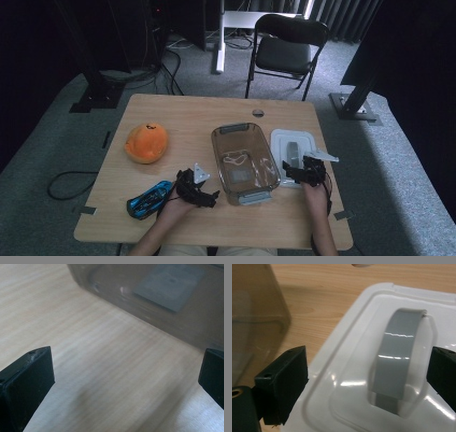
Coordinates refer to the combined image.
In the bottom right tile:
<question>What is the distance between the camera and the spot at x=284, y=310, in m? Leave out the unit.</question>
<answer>0.24</answer>
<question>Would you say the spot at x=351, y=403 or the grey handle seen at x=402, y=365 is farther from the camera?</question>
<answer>spot at x=351, y=403</answer>
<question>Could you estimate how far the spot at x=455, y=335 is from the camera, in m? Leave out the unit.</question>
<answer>0.17</answer>
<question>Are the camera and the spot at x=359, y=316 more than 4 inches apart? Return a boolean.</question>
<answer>True</answer>
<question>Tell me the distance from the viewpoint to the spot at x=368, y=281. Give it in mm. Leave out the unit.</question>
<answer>259</answer>
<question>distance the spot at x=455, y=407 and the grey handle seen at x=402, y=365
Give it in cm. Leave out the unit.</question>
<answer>5</answer>
